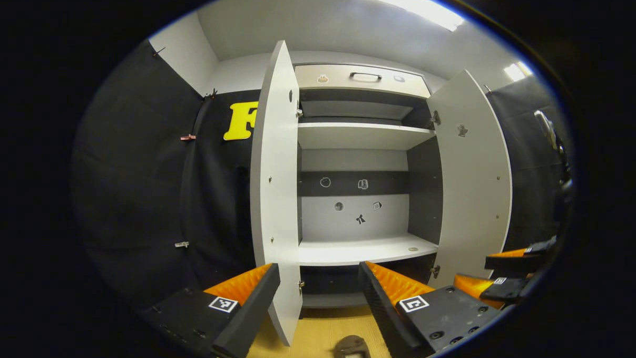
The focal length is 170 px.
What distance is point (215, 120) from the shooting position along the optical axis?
0.916m

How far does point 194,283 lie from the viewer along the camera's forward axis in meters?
0.635

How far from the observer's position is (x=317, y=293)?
1.609 feet

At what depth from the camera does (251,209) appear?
0.198 m

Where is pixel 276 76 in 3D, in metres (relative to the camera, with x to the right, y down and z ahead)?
(-0.074, -0.208, 0.241)

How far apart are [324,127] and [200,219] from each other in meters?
0.901

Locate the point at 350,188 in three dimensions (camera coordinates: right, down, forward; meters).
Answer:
(0.140, 0.046, 0.712)

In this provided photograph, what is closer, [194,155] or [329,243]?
[329,243]

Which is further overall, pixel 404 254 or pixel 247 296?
pixel 404 254

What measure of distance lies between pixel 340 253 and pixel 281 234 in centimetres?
29.8

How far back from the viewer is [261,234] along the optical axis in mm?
195

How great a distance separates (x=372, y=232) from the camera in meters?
0.688

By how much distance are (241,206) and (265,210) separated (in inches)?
31.67

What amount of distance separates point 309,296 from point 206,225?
74.2 cm

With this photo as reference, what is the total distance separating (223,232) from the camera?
847mm

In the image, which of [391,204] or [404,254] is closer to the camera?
[404,254]

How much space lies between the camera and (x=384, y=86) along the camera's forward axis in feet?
1.599

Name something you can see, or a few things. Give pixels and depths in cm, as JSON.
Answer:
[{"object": "handle", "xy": [365, 75], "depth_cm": 49.5}]
